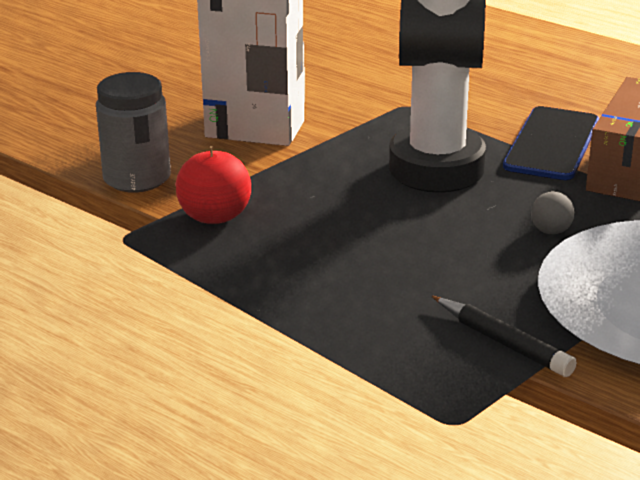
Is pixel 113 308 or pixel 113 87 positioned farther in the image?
pixel 113 308

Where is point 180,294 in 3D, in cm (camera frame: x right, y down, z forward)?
(-25.9, 10.1, 252.4)

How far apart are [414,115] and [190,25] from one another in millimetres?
505

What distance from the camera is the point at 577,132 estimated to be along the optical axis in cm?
147.6

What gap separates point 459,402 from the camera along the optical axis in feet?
3.547

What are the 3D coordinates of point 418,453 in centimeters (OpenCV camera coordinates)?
(15.4, 33.4, 212.6)

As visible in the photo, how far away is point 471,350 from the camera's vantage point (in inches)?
44.96

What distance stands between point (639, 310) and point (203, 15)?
549 millimetres

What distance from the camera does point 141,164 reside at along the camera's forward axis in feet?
4.473

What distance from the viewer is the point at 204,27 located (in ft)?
4.672

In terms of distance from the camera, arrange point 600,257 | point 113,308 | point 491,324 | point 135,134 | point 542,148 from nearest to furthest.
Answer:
point 491,324
point 600,257
point 135,134
point 542,148
point 113,308

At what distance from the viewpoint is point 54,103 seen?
1570 millimetres

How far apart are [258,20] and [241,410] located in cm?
96.4

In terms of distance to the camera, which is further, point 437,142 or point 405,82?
point 405,82

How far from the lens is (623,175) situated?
4.440 ft

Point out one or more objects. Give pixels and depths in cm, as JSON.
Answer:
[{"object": "phone", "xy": [551, 143], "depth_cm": 145.4}, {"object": "marker", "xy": [511, 337], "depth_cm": 113.3}]

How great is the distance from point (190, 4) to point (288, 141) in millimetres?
450

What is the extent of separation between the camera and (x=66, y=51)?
1702mm
